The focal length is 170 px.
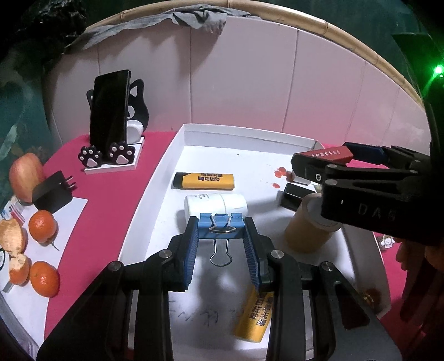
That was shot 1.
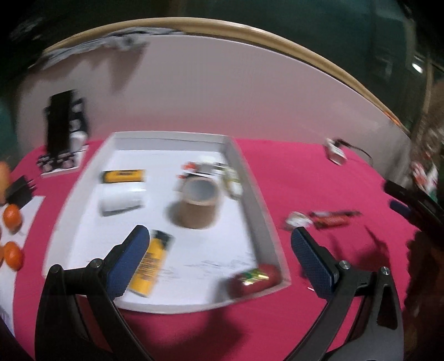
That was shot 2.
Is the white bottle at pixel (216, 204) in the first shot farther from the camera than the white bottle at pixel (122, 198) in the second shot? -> No
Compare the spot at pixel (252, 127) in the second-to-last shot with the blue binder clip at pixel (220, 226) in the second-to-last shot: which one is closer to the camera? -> blue binder clip at pixel (220, 226) in the second-to-last shot
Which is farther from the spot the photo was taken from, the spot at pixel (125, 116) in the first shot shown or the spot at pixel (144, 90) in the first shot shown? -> spot at pixel (144, 90) in the first shot shown
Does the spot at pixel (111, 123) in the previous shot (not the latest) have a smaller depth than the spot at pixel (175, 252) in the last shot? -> No
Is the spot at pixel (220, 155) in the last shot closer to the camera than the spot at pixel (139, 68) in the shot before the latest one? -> No
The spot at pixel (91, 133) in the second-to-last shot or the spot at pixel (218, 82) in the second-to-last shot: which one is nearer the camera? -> spot at pixel (91, 133) in the second-to-last shot
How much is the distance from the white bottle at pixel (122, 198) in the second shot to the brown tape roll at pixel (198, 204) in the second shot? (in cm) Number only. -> 10.1
